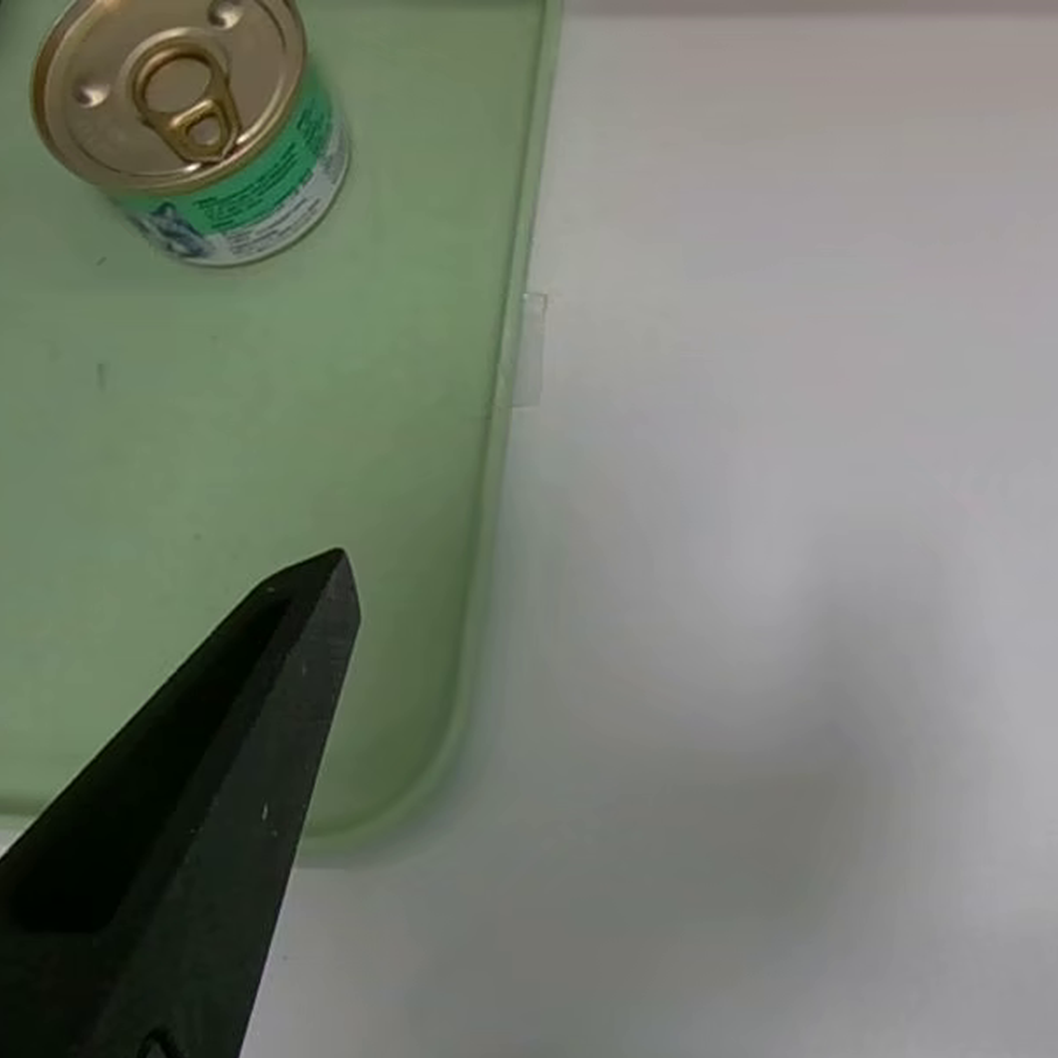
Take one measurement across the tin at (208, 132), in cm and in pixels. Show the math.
Physical span ≈ 6.9 cm
Endpoints: (41, 132), (345, 132)
Span in pixels = 345 - 41 = 304 px
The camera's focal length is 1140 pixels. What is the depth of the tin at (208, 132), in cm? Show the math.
Depth = focal length * physical span / span in pixels = 1140 * 6.9 / 304 = 25.9 cm
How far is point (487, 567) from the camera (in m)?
0.268
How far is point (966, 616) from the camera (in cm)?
26.0
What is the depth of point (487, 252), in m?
0.294
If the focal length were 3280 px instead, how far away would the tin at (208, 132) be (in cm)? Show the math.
Depth = focal length * physical span / span in pixels = 3280 * 6.9 / 304 = 74.4 cm
